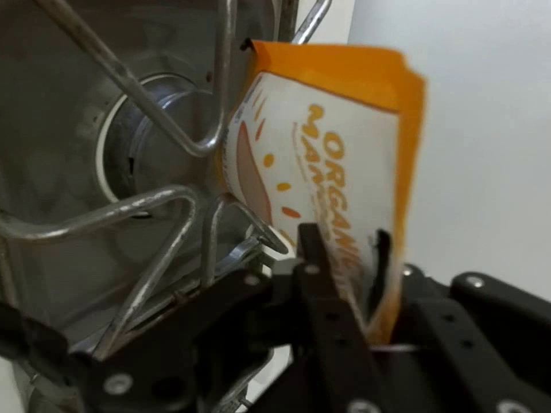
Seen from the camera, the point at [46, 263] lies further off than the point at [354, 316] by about 11.0cm.
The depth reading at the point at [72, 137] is 19.6cm.
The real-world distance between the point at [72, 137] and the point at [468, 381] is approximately 18.9cm.
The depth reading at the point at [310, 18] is 25.9cm.
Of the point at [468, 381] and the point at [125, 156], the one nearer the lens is the point at [468, 381].
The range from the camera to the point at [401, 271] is 11.9cm.
